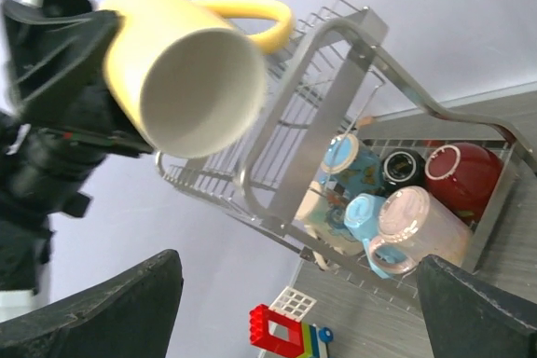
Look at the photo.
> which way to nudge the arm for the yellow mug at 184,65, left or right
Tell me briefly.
Left, that's it.
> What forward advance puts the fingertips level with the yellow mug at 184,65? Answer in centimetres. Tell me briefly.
About 11 cm.
